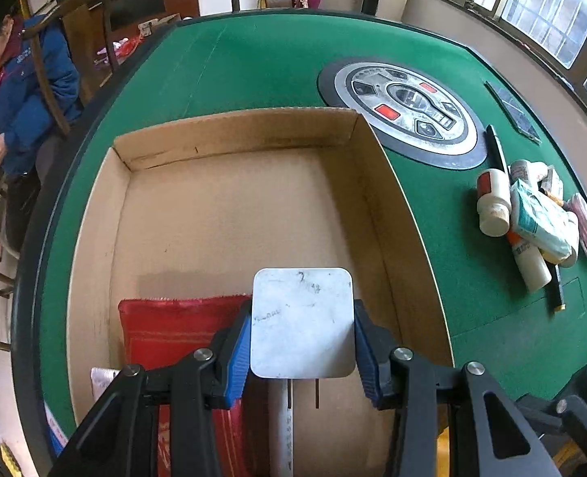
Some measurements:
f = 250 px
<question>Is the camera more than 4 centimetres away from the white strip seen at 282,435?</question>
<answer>Yes</answer>
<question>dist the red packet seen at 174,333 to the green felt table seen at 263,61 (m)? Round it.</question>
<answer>0.33</answer>
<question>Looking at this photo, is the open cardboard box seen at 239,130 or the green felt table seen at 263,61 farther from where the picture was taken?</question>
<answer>green felt table</answer>
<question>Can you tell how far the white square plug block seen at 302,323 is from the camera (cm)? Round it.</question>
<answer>10</answer>
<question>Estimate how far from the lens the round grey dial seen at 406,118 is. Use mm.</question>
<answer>226</answer>
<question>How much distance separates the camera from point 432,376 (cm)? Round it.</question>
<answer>6</answer>
